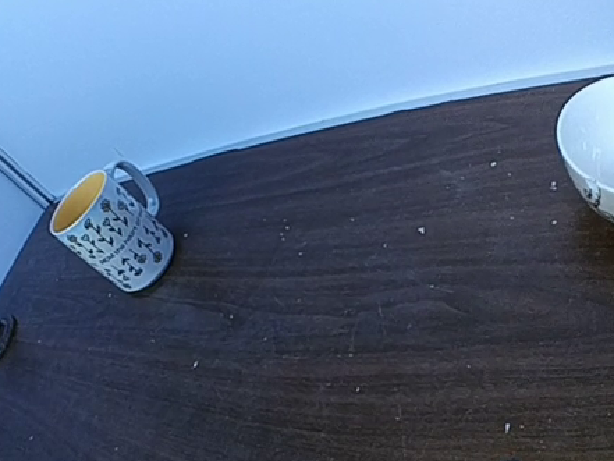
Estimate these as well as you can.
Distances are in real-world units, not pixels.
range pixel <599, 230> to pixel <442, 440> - 180 mm.
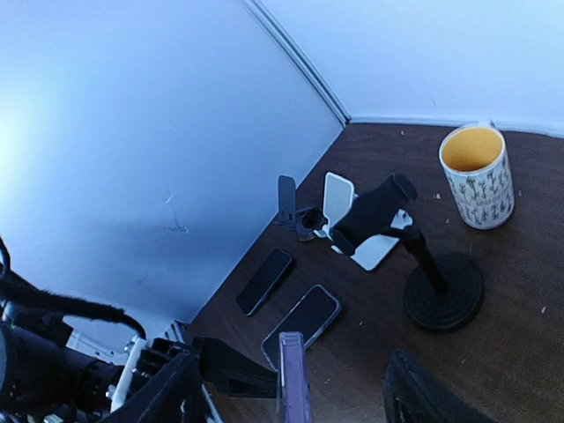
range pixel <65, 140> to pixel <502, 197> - 764 mm.
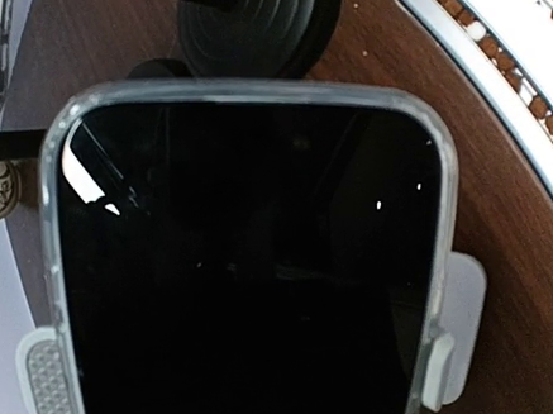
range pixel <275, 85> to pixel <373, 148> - 20 mm.
